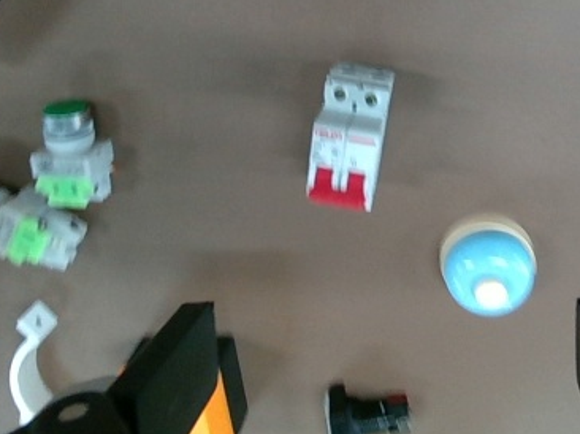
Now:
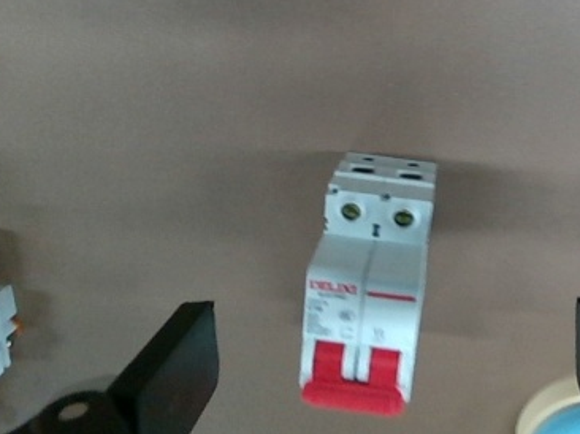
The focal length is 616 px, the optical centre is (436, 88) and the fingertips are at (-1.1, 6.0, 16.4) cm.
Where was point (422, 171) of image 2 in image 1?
[384, 76]
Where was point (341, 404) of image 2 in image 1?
[330, 203]
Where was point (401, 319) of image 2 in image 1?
[367, 156]
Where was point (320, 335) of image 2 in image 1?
[319, 163]
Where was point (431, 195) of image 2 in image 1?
[389, 88]
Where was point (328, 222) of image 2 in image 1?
[326, 101]
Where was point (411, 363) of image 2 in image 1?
[372, 186]
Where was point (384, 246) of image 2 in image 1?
[358, 116]
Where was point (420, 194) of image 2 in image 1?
[382, 87]
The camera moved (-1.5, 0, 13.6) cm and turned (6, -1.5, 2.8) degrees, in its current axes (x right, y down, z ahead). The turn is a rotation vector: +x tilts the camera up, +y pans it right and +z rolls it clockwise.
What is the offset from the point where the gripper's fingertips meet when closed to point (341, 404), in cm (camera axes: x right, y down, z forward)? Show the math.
Same point in image 1: (330, 203)
Lens distortion: small
Corrected for the turn = (330, 203) rotated by (-6, 1.5, -2.8) degrees = (351, 276)
Shift in y = 276 - 404 = -128 px
Pixels from centre = 276 - 88 = 188 px
Depth = (focal length * move down - pixels from centre * move ahead) / shift = (616 * 0 - 188 * 13.6) / (-128) = (0 - 2556.8) / (-128) = -2556.8 / (-128) = 20.0 cm
Right of the camera = (x - centre x) * depth / focal length = (341 - 436) * 20.0 / 616 = -3.1 cm
Down from the camera = (y - centre y) * depth / focal length = (404 - 88) * 20.0 / 616 = 10.3 cm
From the fingertips = (right, down, depth) - fingertips = (-3.1, 10.3, 20.0) - (-1.1, 6.0, 16.4) = (-2.0, 4.3, 3.6) cm
Between the fingers? no
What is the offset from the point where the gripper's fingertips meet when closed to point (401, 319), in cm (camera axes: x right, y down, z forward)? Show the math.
Same point in image 1: (367, 156)
Lens distortion: small
Corrected for the turn = (367, 156) rotated by (-6, 1.5, -2.8) degrees = (387, 225)
Shift in y = 225 - 319 = -94 px
Pixels from centre = 225 - 88 = 137 px
Depth = (focal length * move down - pixels from centre * move ahead) / shift = (616 * 0 - 137 * 13.6) / (-94) = (0 - 1863.2) / (-94) = -1863.2 / (-94) = 19.8 cm
Right of the camera = (x - centre x) * depth / focal length = (401 - 436) * 19.8 / 616 = -1.1 cm
Down from the camera = (y - centre y) * depth / focal length = (319 - 88) * 19.8 / 616 = 7.4 cm
From the fingertips = (right, down, depth) - fingertips = (-1.1, 7.4, 19.8) - (-1.1, 6.0, 16.4) = (0.0, 1.4, 3.4) cm
Between the fingers? no
